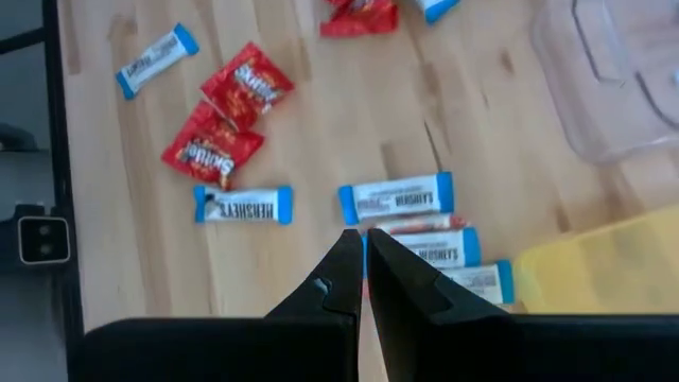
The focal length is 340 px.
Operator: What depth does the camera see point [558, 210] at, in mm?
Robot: 279 mm
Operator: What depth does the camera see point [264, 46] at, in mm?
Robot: 347 mm
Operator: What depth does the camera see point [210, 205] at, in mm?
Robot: 315 mm
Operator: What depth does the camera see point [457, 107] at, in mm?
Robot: 305 mm
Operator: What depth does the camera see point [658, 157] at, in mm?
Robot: 273 mm
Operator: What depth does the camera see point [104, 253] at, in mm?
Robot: 339 mm
